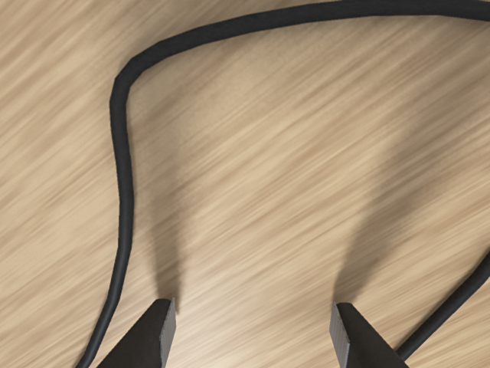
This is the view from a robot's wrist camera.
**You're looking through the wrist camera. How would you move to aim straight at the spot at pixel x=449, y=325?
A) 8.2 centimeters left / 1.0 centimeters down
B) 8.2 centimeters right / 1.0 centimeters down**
B)

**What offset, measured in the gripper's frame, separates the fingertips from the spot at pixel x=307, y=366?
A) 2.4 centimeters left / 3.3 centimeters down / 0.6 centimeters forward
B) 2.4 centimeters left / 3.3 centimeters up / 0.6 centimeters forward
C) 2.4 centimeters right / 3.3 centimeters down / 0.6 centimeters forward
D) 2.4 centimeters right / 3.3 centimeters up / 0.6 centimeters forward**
C)

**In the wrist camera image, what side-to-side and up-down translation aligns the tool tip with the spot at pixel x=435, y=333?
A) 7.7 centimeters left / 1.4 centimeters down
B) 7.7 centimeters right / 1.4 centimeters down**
B)

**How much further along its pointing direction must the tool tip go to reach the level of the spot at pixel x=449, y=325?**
0.6 centimeters

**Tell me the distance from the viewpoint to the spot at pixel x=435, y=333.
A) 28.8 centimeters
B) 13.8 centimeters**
B)

